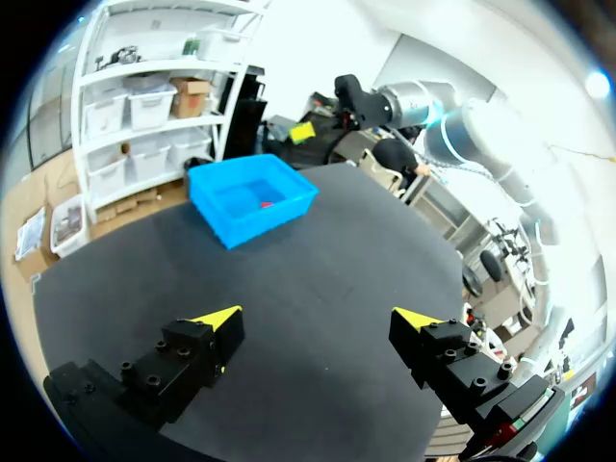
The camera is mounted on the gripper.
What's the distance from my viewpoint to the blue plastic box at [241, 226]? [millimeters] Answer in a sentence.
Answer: In this image, the depth of the blue plastic box at [241, 226] is roughly 307 mm.
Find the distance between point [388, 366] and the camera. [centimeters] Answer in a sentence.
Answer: The camera is separated from point [388, 366] by 28.3 cm.
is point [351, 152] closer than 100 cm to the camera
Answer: Nope.
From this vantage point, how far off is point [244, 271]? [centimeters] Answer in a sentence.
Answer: In this image, the depth of point [244, 271] is roughly 30.8 cm.
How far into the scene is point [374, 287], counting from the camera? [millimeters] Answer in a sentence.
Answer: From the lens, point [374, 287] is about 406 mm away.
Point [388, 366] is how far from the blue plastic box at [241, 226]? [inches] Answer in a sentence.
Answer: From the blue plastic box at [241, 226] to point [388, 366] it is 13.5 in.
